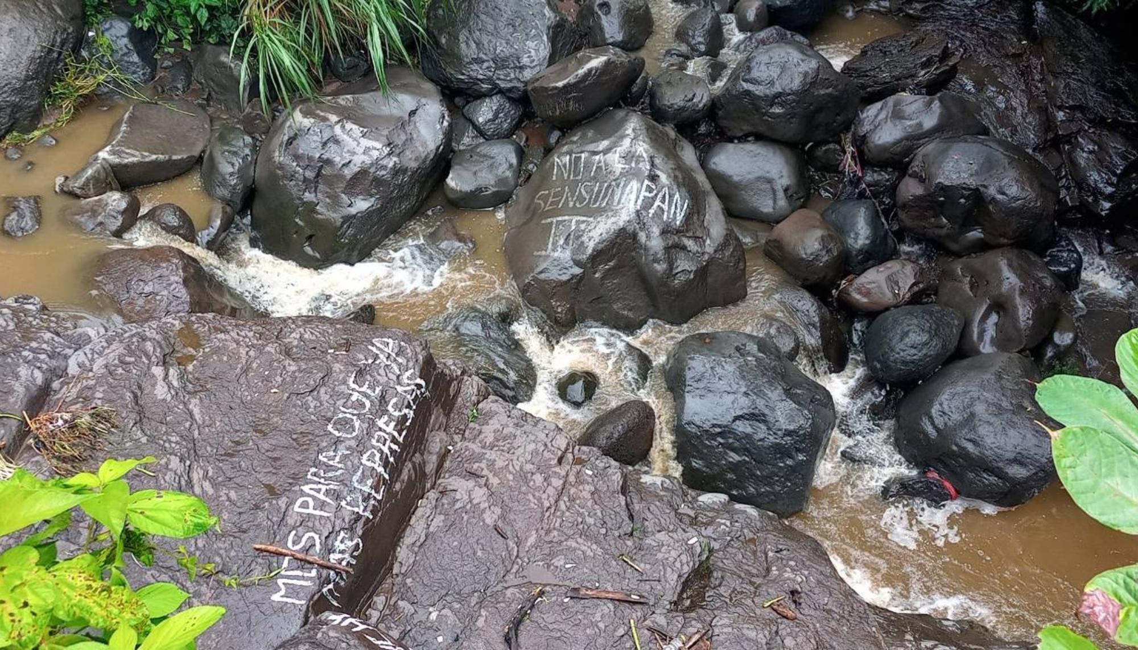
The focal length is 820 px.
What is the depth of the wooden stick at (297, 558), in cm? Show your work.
Edge pixels: (253, 545), (352, 570)
Actual size ≈ 34.8 cm
Size in pixels = √((352 − 253)² + (570 − 545)²) = 102 px
Distance = focal length × actual size / size in pixels = 820 × 34.8 / 102 = 279.8 cm
